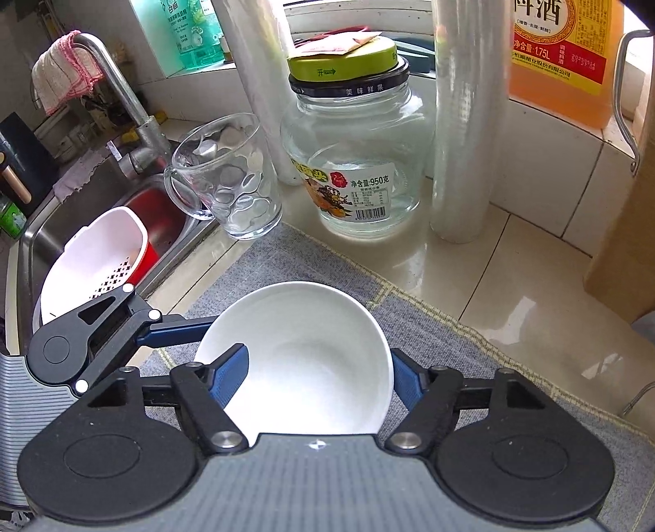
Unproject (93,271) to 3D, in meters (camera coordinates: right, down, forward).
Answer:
(-0.345, -0.013, 0.379)

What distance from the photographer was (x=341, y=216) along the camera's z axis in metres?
0.23

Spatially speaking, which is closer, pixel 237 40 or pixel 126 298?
pixel 126 298

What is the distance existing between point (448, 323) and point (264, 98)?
230mm

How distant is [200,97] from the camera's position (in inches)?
16.74

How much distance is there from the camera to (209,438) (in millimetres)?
56

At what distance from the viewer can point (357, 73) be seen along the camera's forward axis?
0.470 ft

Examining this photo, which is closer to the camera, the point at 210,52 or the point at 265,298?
the point at 265,298

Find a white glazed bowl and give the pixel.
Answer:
(305,356)

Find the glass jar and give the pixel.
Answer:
(356, 164)

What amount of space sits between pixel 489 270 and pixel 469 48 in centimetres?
16.1

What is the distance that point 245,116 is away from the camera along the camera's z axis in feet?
0.77

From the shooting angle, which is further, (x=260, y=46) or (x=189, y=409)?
(x=260, y=46)

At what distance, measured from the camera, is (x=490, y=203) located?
244 mm

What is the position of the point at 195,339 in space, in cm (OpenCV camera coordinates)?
(-6.9, 3.4, 16.3)

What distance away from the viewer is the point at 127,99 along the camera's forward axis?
0.31m

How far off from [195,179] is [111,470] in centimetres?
20.9

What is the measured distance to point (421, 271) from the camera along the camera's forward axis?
22.1cm

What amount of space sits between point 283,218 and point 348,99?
14.2cm
